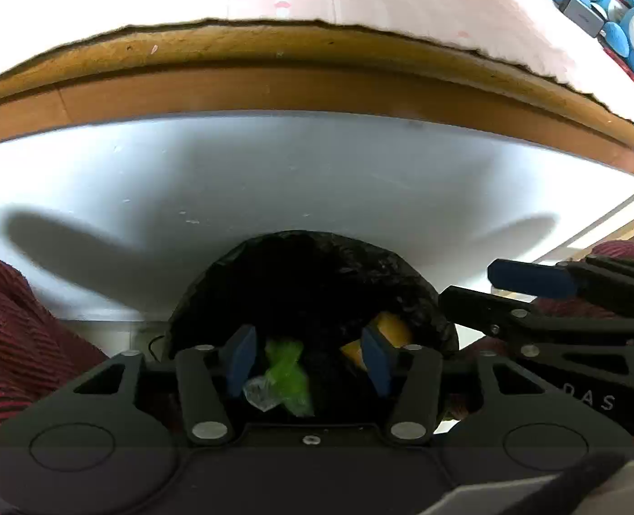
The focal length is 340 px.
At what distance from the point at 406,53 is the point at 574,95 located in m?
0.13

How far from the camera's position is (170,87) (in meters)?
0.15

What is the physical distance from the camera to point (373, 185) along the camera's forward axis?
0.32 meters

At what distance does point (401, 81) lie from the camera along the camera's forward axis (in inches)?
6.32

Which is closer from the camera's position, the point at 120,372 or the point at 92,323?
the point at 120,372

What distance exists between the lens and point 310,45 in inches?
5.13

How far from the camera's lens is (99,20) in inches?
3.78

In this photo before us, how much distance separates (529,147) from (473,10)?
15.6 cm

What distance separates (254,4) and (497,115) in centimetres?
16.6

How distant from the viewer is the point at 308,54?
0.14 meters

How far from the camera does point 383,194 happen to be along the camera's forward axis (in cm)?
33.0

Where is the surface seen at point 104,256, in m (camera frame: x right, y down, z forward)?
(-0.287, 0.000, 0.394)

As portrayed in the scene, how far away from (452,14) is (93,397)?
227 millimetres

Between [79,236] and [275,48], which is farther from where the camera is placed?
[79,236]

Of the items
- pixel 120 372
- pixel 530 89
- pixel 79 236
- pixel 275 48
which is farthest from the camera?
pixel 79 236

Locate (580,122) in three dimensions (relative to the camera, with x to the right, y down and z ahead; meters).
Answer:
(0.202, -0.102, 0.184)

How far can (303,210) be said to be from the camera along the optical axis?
13.57 inches

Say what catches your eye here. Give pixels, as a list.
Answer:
- green wrapper (286, 377)
- black-lined bin (313, 277)
- wedge (386, 331)
